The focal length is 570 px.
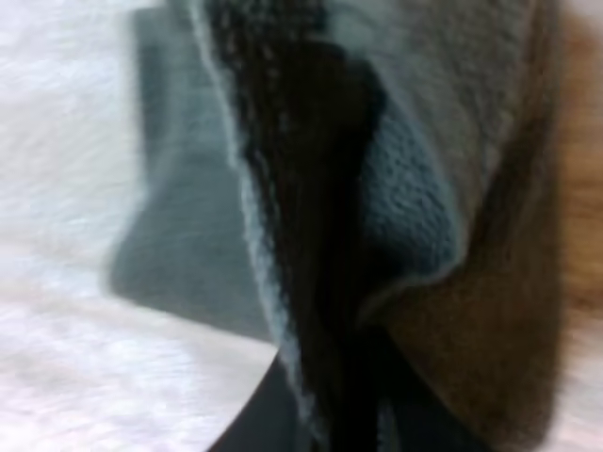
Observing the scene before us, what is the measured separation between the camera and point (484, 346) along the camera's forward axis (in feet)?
0.659

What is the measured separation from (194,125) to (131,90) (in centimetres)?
3.1

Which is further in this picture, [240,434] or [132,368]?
[132,368]

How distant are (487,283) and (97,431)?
0.698 ft

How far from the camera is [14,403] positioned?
315 mm

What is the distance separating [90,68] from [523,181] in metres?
0.187

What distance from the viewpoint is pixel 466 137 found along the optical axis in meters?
0.145

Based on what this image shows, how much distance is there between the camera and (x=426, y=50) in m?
0.137

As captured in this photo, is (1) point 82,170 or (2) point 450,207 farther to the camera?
(1) point 82,170

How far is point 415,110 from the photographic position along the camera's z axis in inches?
5.35

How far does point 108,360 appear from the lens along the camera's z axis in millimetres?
282

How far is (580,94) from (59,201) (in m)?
0.226

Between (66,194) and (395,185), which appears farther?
(66,194)

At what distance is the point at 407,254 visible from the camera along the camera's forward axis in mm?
149

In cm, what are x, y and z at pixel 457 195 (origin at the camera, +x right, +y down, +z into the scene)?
(3.7, -1.0, 14.3)

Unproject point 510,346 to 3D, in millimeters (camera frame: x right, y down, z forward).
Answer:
(72, 40, 205)

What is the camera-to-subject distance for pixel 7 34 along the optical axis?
26.8 cm

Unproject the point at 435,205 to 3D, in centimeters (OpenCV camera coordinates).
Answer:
(3.2, -0.7, 14.3)

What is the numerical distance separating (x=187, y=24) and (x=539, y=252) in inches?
6.47

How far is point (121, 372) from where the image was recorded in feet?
0.922

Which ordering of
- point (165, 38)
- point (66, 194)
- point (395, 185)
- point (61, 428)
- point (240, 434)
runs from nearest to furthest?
point (240, 434), point (395, 185), point (165, 38), point (66, 194), point (61, 428)

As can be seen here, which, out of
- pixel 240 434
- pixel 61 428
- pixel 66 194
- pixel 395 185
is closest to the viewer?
pixel 240 434
